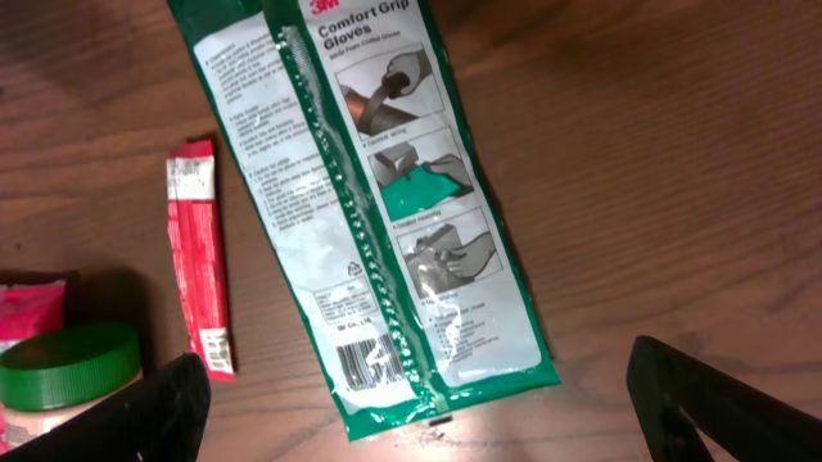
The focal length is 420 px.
Query: Is the width of the red snack bag at <189, 164> smaller than 10 millimeters?
Result: no
Query: To get the red snack bag at <189, 164> over to the barcode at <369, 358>, would it have to go right or left in the image?
Result: right
Query: With the green lid as the goal, is the required motion of the red snack bag at <189, 164> to the left or to the right in the image?
Result: left
Query: In this image, would the green lid be right or left of the green glove pack?
Result: left
Query: Tell me whether the green lid needs to go down or up in the image to reach the green glove pack.
Result: up
